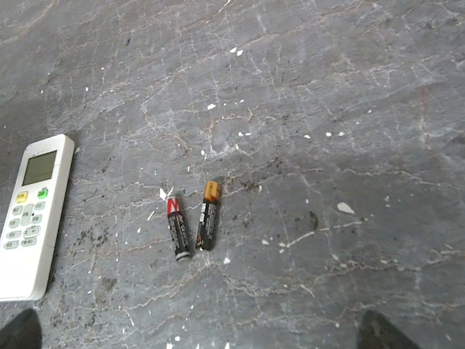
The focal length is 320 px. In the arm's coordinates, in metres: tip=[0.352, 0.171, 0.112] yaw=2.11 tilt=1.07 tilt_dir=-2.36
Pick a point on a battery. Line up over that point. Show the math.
Battery: pixel (213, 190)
Going straight down, the gripper lands at: (273, 335)
Offset right in the image ≈ -0.030 m
Offset up in the image ≈ 0.082 m
Image right, in the arm's axes = (cos(yaw), sin(yaw)) = (cos(2.11), sin(2.11)) = (-0.513, 0.858)
Image up, in the arm's axes = (-sin(yaw), cos(yaw)) = (-0.858, -0.513)
Move = offset right × image right + offset up × image up = -0.030 × (-0.513, 0.858) + 0.082 × (-0.858, -0.513) = (-0.055, -0.068) m
New position = tip + move = (0.352, 0.171) + (-0.055, -0.068) = (0.297, 0.103) m
Length of the move = √((-0.055)² + (-0.068)²) = 0.087 m
Lined up before the move (within 0.02 m)? 0.087 ≥ 0.02, so no
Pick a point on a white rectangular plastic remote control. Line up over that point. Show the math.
White rectangular plastic remote control: pixel (20, 273)
Going straight down, the gripper lands at: (273, 335)
Offset right in the image ≈ -0.191 m
Offset up in the image ≈ 0.043 m
Image right, in the arm's axes = (cos(yaw), sin(yaw)) = (cos(2.11), sin(2.11)) = (-0.513, 0.858)
Image up, in the arm's axes = (-sin(yaw), cos(yaw)) = (-0.858, -0.513)
Move = offset right × image right + offset up × image up = -0.191 × (-0.513, 0.858) + 0.043 × (-0.858, -0.513) = (0.061, -0.186) m
New position = tip + move = (0.352, 0.171) + (0.061, -0.186) = (0.413, -0.015) m
Length of the move = √(0.061² + (-0.186)²) = 0.196 m
Lined up before the move (within 0.02 m)? 0.196 ≥ 0.02, so no
